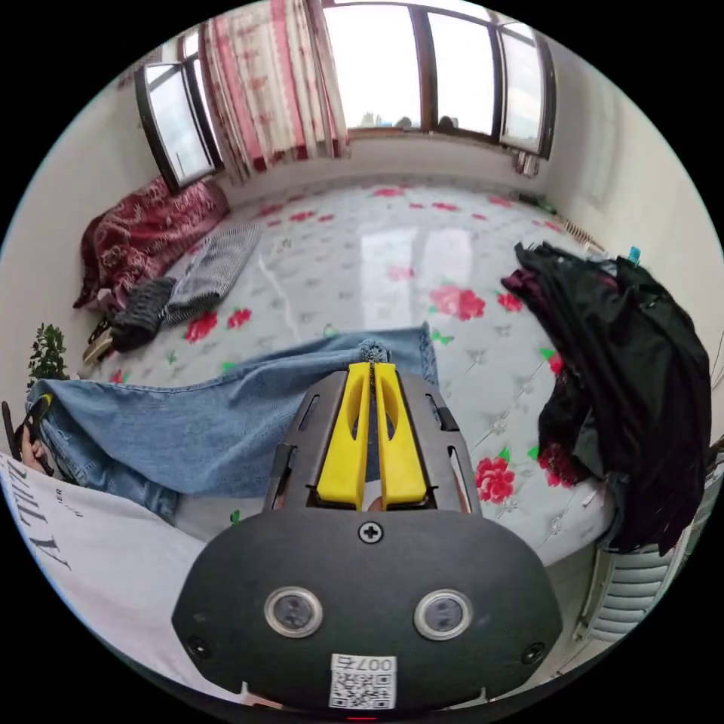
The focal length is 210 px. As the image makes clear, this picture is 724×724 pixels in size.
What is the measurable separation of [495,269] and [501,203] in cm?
107.9

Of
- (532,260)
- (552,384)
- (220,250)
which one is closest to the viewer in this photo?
(552,384)

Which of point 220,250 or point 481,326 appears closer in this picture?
point 481,326

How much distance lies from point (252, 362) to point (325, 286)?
303 mm

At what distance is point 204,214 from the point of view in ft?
3.575

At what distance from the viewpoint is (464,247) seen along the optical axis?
2.187ft

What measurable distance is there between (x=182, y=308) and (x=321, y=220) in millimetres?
751

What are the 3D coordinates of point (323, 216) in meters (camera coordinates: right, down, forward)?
(-0.208, -0.803, 0.919)

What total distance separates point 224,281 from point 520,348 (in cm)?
93.1

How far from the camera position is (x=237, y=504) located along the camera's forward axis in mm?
309

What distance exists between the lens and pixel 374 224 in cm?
80.1

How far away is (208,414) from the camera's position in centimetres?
40.1

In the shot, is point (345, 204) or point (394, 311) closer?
point (394, 311)

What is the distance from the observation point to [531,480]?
0.936ft

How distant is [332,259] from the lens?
667 mm

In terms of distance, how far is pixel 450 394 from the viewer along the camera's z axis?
39.1 cm

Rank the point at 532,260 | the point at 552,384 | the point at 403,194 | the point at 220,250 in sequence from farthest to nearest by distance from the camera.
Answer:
the point at 403,194 > the point at 220,250 > the point at 532,260 > the point at 552,384

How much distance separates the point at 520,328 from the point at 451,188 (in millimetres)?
1448

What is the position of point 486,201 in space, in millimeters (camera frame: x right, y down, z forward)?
(829, -1140, 1010)

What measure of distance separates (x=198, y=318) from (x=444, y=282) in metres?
0.827

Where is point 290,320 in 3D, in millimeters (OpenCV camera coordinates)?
(-194, -133, 533)

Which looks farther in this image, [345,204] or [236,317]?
[345,204]

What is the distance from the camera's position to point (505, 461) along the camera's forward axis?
1.023 feet
